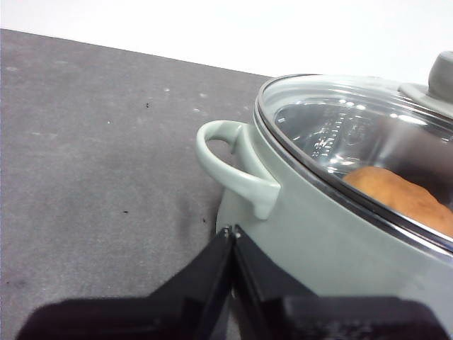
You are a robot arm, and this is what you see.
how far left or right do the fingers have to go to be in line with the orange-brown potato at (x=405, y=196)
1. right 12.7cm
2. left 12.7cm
1
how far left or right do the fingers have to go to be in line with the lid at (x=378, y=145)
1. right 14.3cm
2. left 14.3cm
1
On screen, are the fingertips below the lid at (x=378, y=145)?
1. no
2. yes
2
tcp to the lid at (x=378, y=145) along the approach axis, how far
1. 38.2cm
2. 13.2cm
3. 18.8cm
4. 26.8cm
3
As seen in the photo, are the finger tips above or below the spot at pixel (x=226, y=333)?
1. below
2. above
2
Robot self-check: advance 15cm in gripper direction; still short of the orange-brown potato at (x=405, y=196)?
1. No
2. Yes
1
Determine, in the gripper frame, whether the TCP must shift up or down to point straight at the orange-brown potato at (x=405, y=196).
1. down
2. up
1
